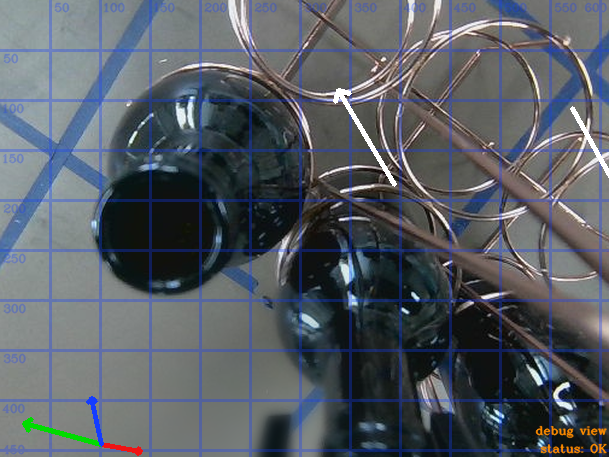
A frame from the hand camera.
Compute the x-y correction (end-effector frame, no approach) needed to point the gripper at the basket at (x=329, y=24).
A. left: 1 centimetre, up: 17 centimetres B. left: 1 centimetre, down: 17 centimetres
A. left: 1 centimetre, up: 17 centimetres
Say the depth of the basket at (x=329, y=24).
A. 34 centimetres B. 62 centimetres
A. 34 centimetres
